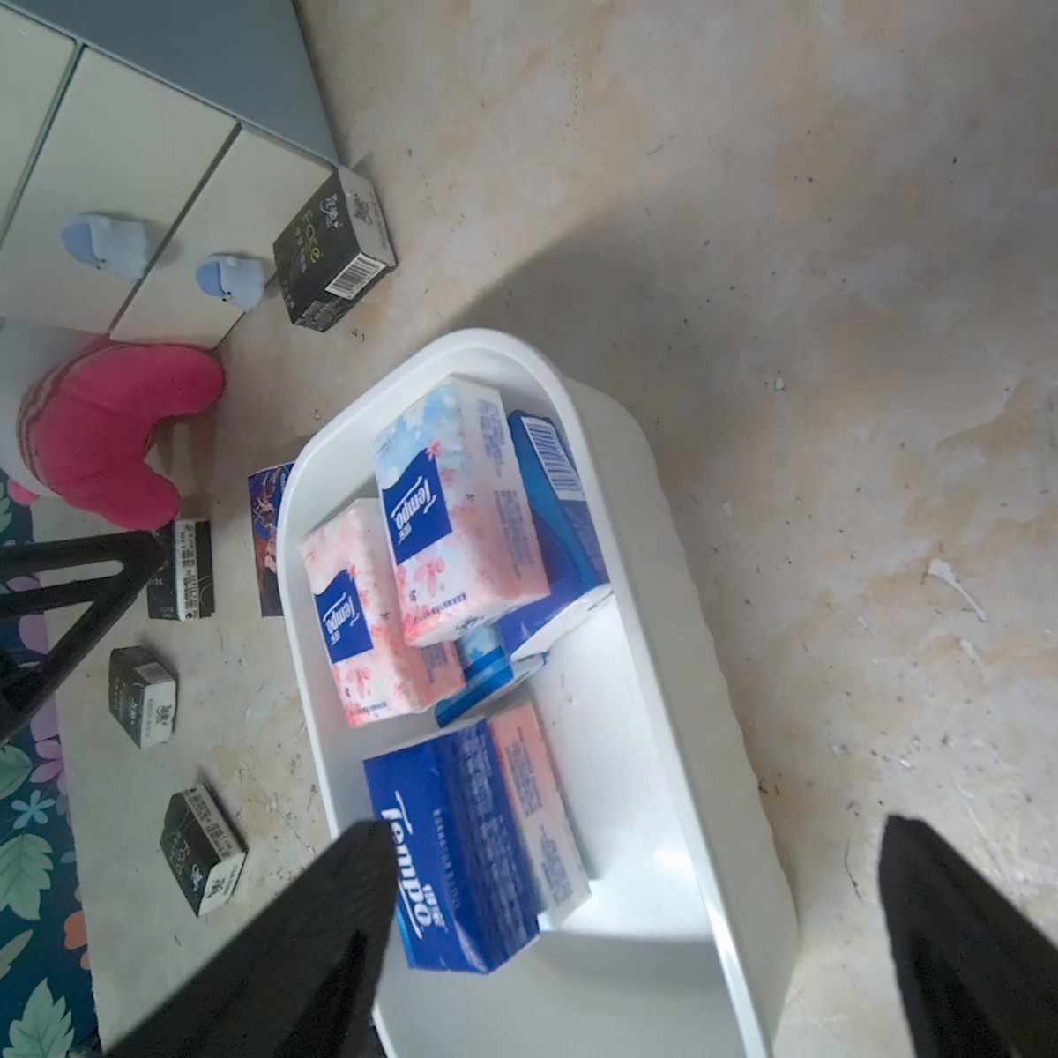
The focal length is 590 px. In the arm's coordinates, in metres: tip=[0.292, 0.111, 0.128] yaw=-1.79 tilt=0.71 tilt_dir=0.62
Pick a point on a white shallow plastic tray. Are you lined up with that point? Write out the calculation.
White shallow plastic tray: pixel (660, 972)
Going straight down, the gripper lands at: (814, 678)
Gap right in the picture ~ -0.056 m
Gap up in the picture ~ -0.113 m
Picture right, in the arm's axes = (cos(yaw), sin(yaw)) = (cos(-1.79), sin(-1.79)) = (-0.217, -0.976)
Picture up, in the arm's axes = (-sin(yaw), cos(yaw)) = (0.976, -0.217)
Move = gap right * picture right + gap up * picture up = -0.056 * (-0.217, -0.976) + (-0.113) * (0.976, -0.217) = (-0.098, 0.079) m
Target = tip + move = (0.292, 0.111) + (-0.098, 0.079) = (0.194, 0.190) m
Distance to move = sqrt((-0.098)**2 + 0.079**2) = 0.126 m
Lined up (within 0.02 m)? 0.126 >= 0.02, so no
